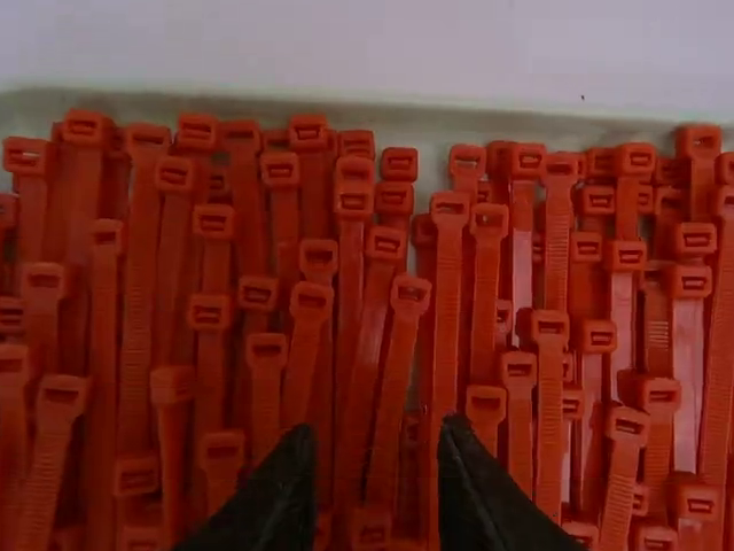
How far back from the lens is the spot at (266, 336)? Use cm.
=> 10.1 centimeters
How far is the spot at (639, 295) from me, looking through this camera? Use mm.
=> 116 millimeters
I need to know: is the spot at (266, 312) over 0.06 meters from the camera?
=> Yes
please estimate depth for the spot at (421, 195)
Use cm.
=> 11.7 centimeters
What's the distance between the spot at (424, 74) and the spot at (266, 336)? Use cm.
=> 8.2 centimeters
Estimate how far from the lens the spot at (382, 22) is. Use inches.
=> 4.9 inches
